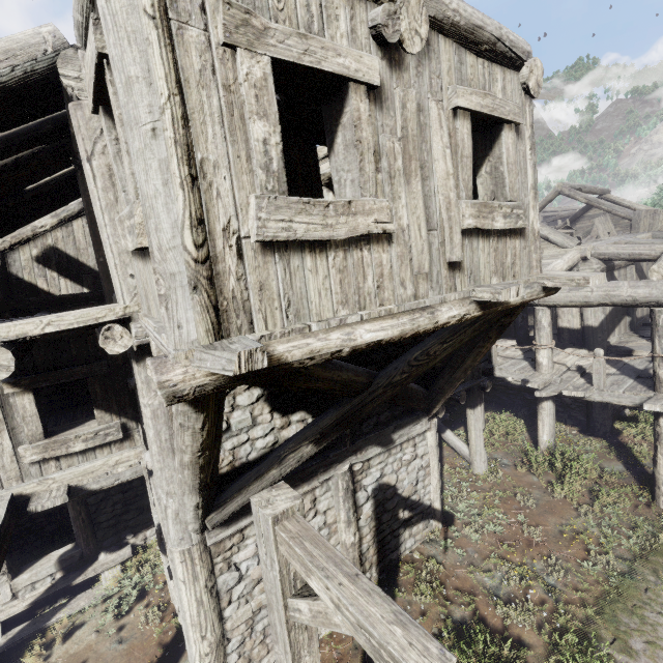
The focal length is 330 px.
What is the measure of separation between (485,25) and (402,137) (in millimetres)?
1848

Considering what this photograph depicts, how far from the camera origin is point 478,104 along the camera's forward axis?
11.6 feet

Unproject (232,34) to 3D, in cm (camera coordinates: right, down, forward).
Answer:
(-63, -189, 212)

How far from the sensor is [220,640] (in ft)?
15.3

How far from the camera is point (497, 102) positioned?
3.72m

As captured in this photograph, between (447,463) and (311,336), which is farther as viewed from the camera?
(447,463)

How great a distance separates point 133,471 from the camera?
618 centimetres

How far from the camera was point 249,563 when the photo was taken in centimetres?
489

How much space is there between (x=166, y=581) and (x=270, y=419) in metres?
5.81

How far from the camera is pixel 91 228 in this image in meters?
5.54

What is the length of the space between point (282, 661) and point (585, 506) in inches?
310

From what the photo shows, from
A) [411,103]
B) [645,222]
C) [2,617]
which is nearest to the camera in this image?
[411,103]

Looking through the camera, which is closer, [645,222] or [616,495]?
[616,495]

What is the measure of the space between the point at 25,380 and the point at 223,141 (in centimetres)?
545

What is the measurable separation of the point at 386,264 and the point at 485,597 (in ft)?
21.5

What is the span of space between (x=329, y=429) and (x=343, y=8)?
13.8ft

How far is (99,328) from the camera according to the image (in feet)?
12.6

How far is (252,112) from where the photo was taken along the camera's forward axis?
2230mm

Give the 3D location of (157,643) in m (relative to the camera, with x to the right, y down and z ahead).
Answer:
(-3.28, 5.91, 6.27)

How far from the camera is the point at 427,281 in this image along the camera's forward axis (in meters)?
3.39

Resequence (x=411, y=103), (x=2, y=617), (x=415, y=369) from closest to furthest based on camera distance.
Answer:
(x=411, y=103)
(x=415, y=369)
(x=2, y=617)

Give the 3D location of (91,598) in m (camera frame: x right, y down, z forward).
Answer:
(-5.39, 5.99, 7.45)

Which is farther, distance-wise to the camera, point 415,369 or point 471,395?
point 471,395
